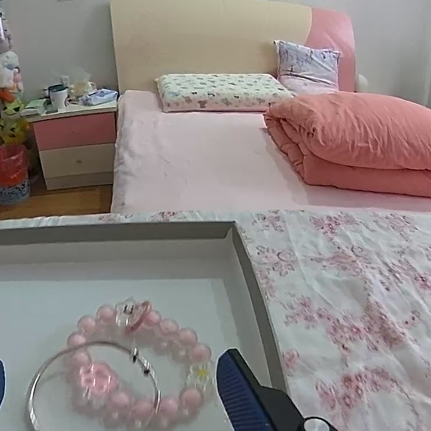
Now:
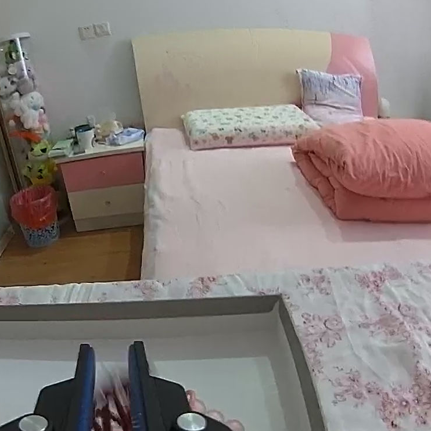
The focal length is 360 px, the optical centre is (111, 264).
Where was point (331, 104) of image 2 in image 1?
[307, 76]
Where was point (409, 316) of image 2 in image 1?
[362, 257]
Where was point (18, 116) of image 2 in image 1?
out of view
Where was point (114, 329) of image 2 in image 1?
[78, 252]
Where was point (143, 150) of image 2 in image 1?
[115, 110]
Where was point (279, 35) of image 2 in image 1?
[258, 6]
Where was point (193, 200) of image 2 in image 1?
[162, 158]
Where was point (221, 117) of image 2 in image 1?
[195, 81]
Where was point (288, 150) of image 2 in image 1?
[260, 116]
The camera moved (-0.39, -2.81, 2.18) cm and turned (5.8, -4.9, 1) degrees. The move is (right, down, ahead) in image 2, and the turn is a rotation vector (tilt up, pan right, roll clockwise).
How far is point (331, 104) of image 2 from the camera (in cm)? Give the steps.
Same point in image 1: (307, 76)
Lens distortion: too large to triangulate
Depth ≈ 155.4 cm
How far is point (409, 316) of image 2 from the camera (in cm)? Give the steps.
Same point in image 1: (362, 257)
Lens distortion: too large to triangulate
Depth ≈ 21.5 cm
